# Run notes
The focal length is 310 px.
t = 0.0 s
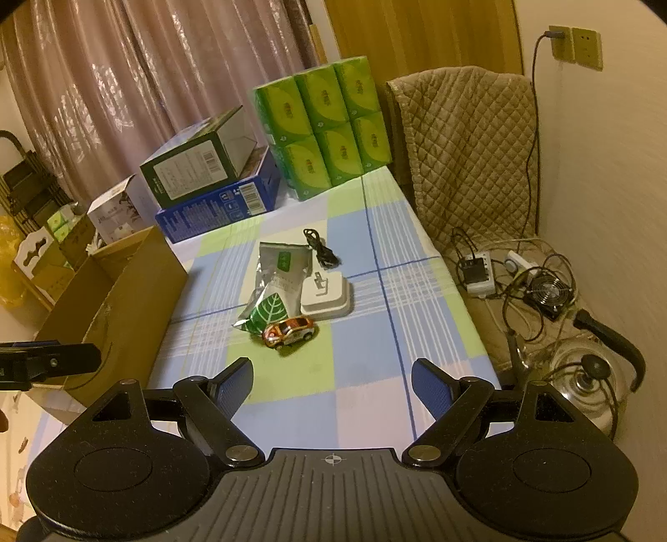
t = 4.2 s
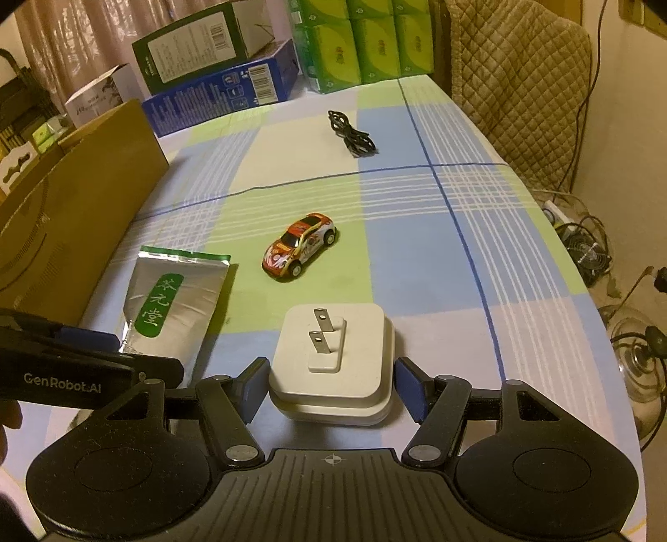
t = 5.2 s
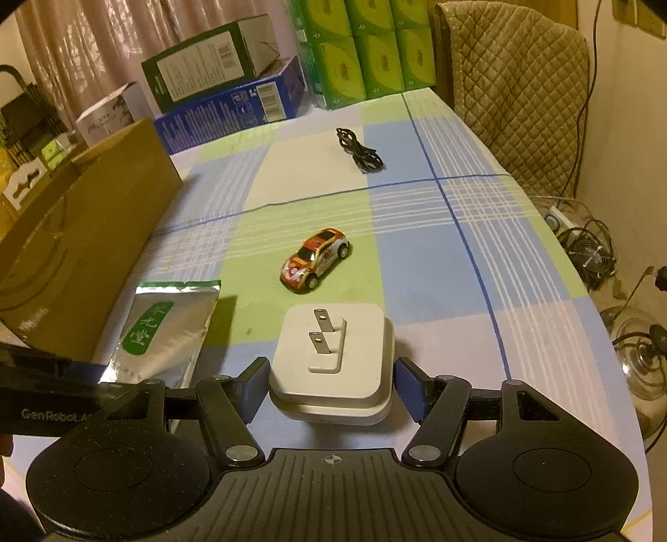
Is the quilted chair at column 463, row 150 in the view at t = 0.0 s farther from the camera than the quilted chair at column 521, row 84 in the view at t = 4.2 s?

yes

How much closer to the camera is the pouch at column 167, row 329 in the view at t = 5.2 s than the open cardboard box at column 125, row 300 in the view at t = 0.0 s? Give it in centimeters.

19.8

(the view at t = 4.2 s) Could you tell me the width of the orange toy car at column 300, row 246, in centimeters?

2.8

